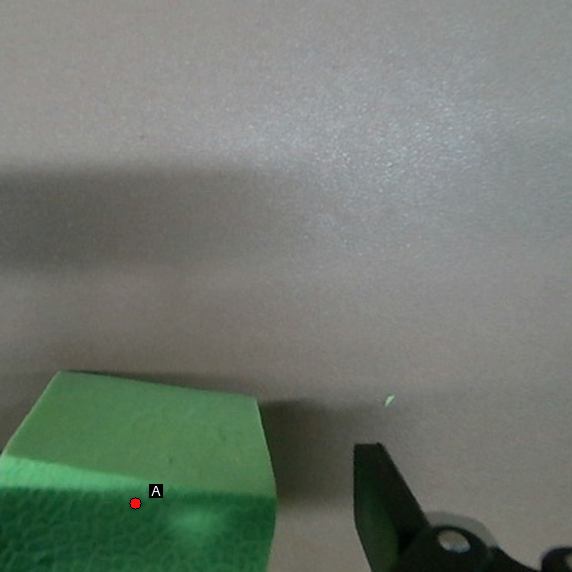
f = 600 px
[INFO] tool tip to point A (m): 0.042
